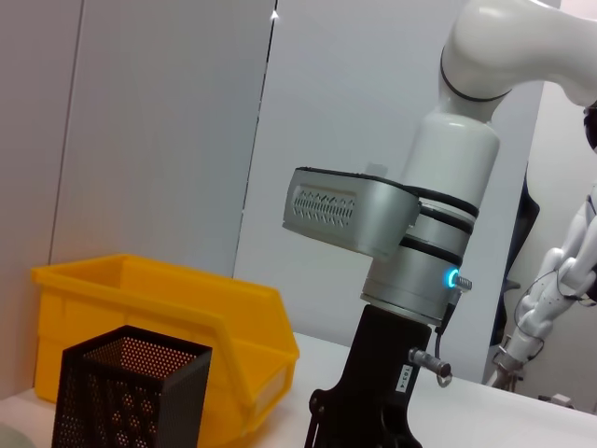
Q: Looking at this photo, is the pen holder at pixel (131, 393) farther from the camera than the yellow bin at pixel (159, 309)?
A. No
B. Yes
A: A. No
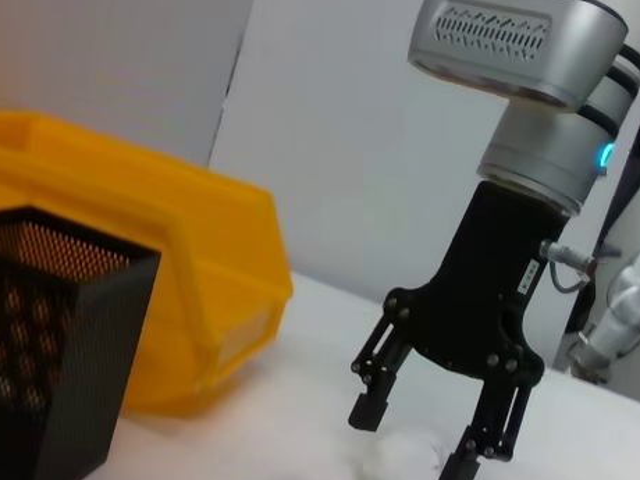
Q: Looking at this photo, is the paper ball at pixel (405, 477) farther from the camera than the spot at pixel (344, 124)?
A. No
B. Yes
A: A. No
